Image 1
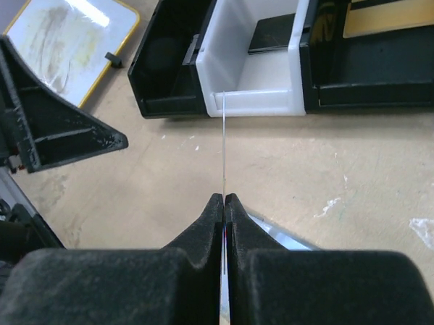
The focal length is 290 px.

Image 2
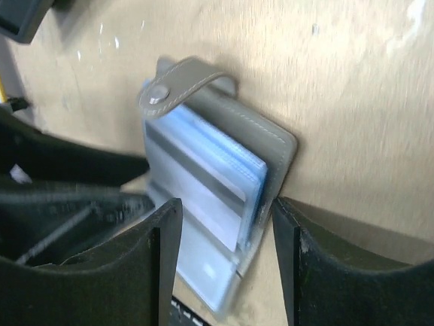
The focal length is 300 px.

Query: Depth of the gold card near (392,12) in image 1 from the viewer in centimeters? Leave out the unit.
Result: 30.5
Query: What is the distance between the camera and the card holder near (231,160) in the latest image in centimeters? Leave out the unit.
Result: 14.3
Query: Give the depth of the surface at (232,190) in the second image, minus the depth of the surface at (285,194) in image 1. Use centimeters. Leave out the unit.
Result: -14.5
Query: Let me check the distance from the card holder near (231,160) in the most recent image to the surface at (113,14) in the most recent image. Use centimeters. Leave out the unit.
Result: 14.1
